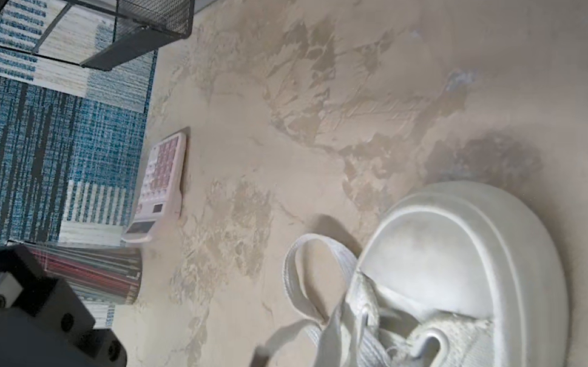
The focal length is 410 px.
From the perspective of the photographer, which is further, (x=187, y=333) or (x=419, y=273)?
(x=187, y=333)

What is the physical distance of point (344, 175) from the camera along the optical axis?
0.306 m

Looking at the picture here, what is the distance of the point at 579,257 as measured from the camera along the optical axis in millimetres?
192

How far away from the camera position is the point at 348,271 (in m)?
0.285

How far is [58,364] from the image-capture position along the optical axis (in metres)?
0.103

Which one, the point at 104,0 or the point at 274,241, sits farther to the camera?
the point at 104,0

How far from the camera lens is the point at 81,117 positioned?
704mm

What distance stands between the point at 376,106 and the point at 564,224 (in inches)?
5.19

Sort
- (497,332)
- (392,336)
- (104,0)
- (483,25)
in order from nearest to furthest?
1. (497,332)
2. (392,336)
3. (483,25)
4. (104,0)

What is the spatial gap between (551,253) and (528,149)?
0.165ft

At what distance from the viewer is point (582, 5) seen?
0.661 feet

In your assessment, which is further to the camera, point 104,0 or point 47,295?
point 104,0

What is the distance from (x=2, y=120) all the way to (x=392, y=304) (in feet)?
2.301

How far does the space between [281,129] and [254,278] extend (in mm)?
131

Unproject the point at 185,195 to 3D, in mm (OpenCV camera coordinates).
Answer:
(-143, 15, 523)

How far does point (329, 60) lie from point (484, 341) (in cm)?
22.8

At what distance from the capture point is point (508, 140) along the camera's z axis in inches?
8.68

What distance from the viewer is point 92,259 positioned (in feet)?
1.907

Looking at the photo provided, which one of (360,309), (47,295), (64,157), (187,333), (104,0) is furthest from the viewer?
(64,157)

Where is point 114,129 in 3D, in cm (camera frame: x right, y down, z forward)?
(-34.2, -9.5, 74.1)

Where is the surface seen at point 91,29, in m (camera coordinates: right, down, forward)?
(-0.369, -0.263, 0.702)

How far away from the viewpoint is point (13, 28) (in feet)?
2.059

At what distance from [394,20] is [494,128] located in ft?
0.347
